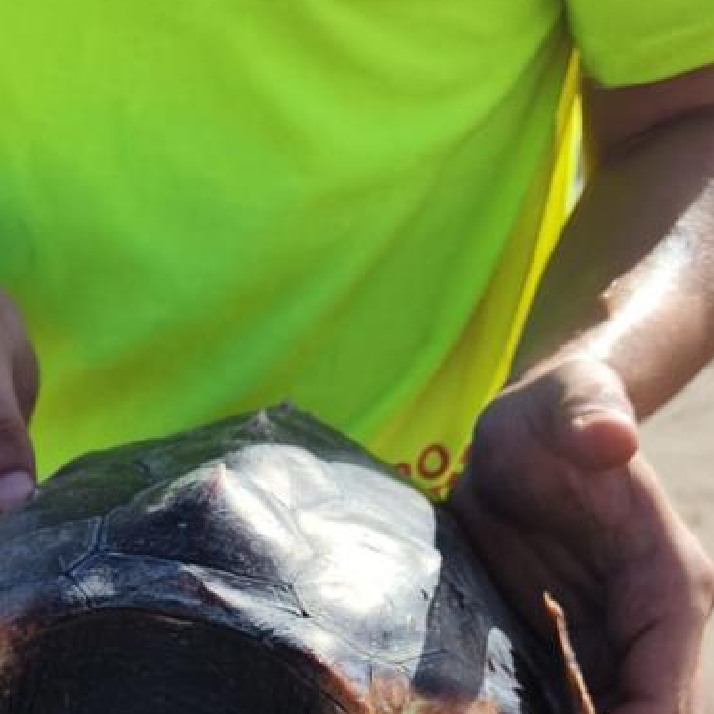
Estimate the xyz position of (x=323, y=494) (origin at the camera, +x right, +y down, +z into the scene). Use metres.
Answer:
(-0.02, 0.10, 1.14)

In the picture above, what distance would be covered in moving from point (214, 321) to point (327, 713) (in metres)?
0.50

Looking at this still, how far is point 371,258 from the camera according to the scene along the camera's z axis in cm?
142

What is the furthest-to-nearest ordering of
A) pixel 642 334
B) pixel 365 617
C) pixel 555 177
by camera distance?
pixel 555 177 → pixel 642 334 → pixel 365 617

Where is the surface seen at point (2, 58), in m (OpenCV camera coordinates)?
(-0.31, -0.27, 1.37)

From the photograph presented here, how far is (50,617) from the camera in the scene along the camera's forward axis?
1012 mm

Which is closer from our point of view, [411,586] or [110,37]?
[411,586]

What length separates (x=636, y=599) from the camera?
1.15 meters

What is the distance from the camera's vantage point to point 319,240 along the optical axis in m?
1.40

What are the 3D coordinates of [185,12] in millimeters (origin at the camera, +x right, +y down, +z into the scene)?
(-146, -289, 1316)

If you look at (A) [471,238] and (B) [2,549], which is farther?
(A) [471,238]

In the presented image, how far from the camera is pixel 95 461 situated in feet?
4.09

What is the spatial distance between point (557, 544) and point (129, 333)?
0.45 metres

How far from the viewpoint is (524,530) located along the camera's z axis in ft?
4.06

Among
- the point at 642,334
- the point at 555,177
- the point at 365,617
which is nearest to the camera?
the point at 365,617

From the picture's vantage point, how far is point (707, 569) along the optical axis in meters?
1.15

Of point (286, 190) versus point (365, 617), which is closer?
point (365, 617)

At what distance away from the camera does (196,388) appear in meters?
1.44

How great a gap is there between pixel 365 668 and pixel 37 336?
604mm

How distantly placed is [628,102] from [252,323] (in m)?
0.39

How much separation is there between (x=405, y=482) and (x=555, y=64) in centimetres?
46

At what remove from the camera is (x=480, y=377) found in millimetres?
1564

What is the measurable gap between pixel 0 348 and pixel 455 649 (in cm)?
43
